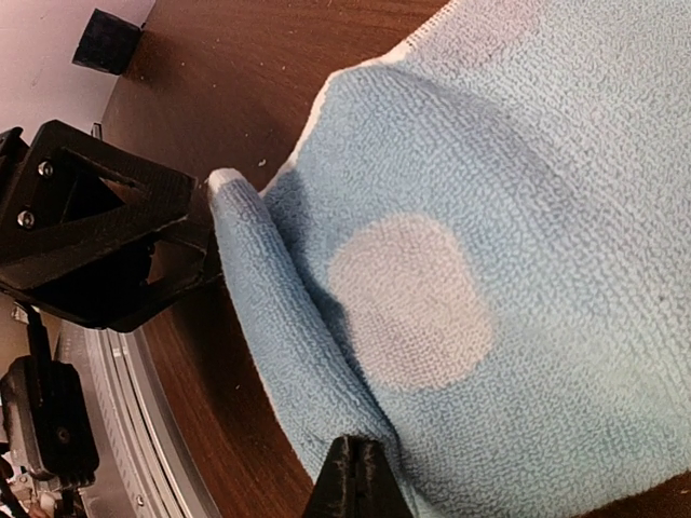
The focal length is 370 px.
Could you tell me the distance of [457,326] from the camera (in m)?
0.078

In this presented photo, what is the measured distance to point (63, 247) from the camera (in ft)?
0.303

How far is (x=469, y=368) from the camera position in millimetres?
75

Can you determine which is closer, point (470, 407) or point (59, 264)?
point (470, 407)

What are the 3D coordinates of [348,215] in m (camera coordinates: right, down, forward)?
(-0.001, -0.011, 0.099)

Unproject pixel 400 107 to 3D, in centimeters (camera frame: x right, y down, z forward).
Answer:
(1.2, -3.7, 8.6)

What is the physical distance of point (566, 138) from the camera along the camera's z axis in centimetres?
6.6

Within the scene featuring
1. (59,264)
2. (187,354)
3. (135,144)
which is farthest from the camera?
(135,144)

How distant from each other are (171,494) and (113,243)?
18.7cm

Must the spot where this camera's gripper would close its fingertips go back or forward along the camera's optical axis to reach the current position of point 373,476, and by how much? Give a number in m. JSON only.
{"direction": "back", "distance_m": 0.022}

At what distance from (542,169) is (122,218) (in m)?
0.117

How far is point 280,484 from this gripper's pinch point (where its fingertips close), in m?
0.054

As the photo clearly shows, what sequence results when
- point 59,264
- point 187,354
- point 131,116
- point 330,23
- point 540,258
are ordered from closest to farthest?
point 540,258 → point 59,264 → point 330,23 → point 187,354 → point 131,116

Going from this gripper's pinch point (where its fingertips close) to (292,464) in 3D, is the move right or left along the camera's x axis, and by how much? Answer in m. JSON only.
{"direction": "left", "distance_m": 0.023}

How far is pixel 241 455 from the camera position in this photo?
139 millimetres

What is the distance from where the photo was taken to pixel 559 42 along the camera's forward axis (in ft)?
0.215

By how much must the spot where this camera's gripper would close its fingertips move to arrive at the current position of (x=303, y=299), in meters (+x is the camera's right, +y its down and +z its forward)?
(-0.014, -0.043, 0.006)

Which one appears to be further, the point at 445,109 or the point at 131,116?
the point at 131,116

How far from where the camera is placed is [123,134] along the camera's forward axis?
0.338 m

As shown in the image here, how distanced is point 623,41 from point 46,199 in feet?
0.592

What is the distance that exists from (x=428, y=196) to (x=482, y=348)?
0.036m

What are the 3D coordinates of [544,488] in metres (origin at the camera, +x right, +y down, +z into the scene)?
(0.042, 0.050, 0.060)

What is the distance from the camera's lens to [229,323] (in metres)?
0.152

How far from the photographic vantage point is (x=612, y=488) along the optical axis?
0.052m

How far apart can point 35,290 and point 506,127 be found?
6.61 inches

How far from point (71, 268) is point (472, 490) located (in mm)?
136

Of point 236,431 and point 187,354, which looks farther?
point 187,354
